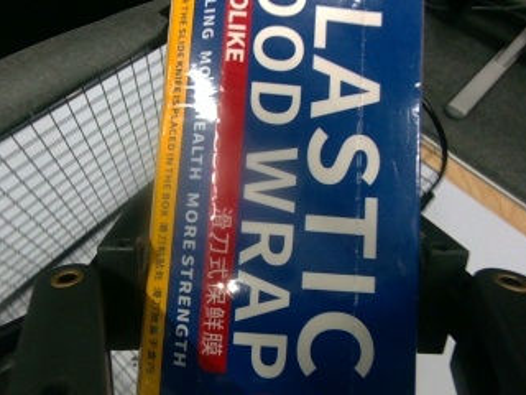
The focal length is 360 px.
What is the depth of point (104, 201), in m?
0.355
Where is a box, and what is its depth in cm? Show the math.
Position in the image: (308, 190)
Edges: (154, 195), (419, 199)
Apparent span = sqrt((419 - 154)^2 + (199 - 195)^2) = 265 px
Physical span ≈ 4.8 cm
Depth = focal length * physical span / apparent span = 360 * 4.8 / 265 = 6.5 cm
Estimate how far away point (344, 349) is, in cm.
6.2
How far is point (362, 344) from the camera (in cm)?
6.2
